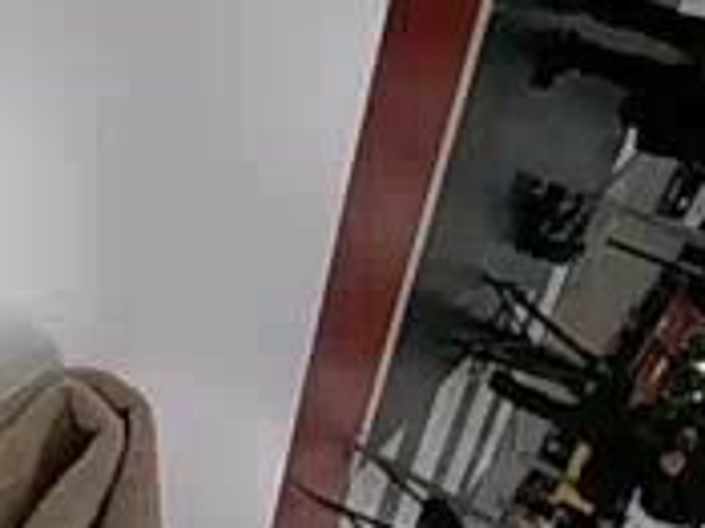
How far away does pixel (62, 227) sit from the point where this was shot, in cm? No need to be exact. Answer in a sentence.

The distance between the camera and pixel (62, 227) comes out to 31 centimetres.

depth from camera for pixel (586, 368)
Use cm. No need to be exact. Answer in a sentence.

The depth of pixel (586, 368) is 466 centimetres.

What distance is pixel (501, 70) from the camera at, in cm? No need to be exact. Answer in a sentence.

The z-distance from the camera to pixel (501, 70) is 330 centimetres.

